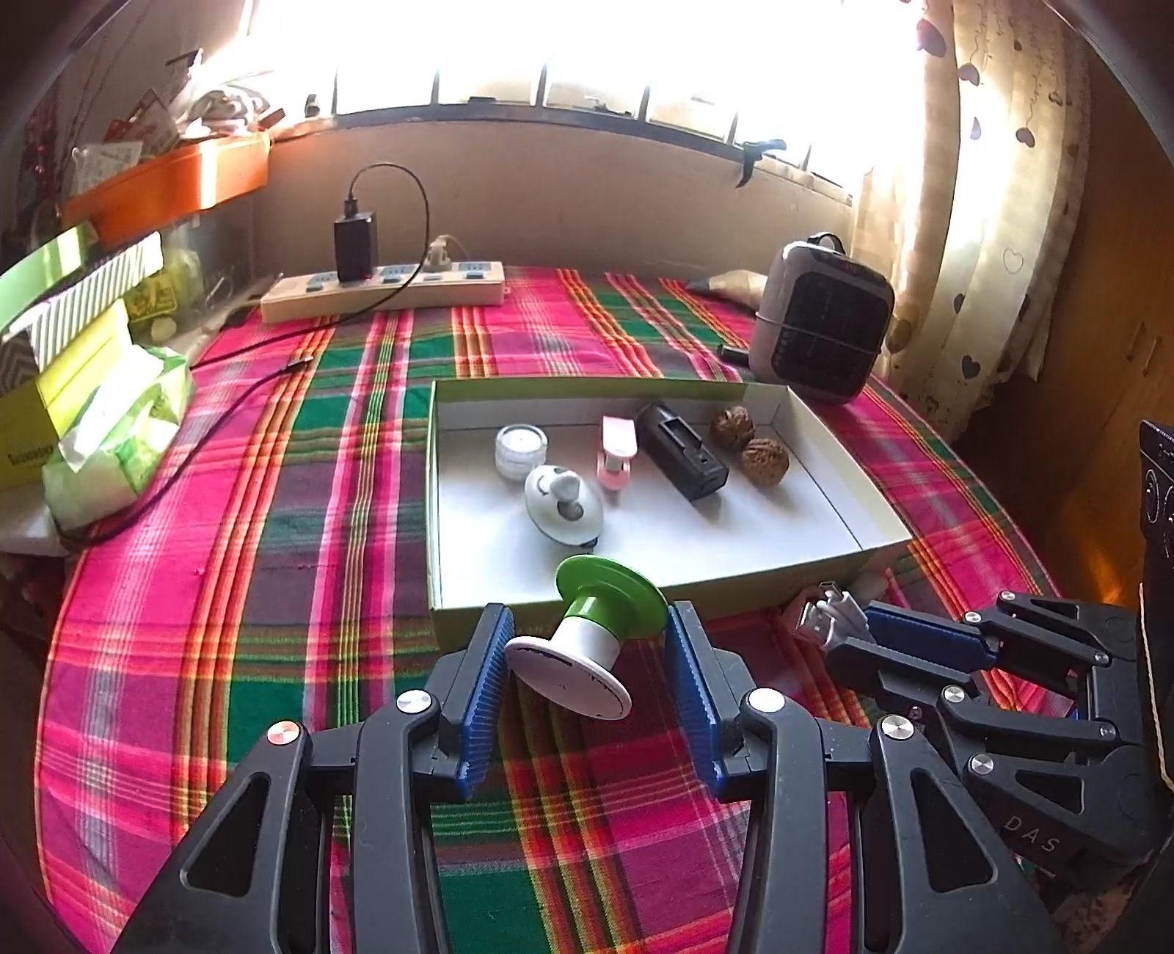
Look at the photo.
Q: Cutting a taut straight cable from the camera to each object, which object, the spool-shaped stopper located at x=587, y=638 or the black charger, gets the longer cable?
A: the black charger
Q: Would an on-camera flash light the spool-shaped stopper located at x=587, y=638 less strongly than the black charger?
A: no
